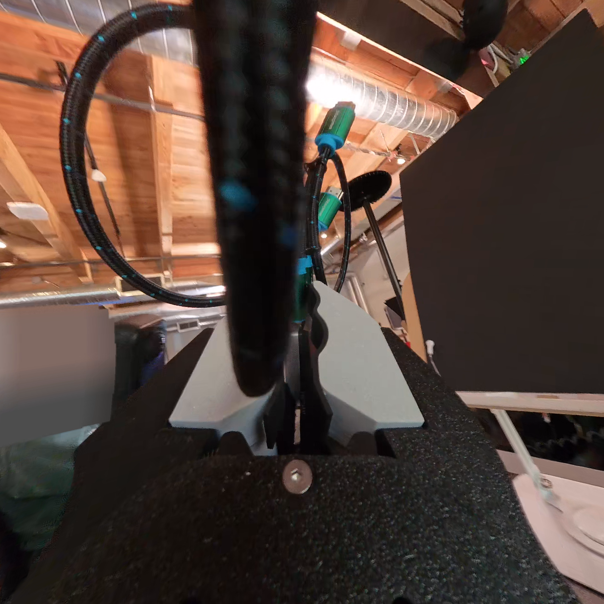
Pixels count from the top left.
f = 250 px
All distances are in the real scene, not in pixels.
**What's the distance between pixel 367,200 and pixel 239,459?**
1.9 m

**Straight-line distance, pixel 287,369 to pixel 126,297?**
4.9 m

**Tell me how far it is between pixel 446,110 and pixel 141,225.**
4.2 m

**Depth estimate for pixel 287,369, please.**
0.1 m

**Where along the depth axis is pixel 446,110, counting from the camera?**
2.4 m

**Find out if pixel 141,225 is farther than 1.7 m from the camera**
yes

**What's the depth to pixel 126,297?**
4.1 m

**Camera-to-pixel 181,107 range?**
2.4 m

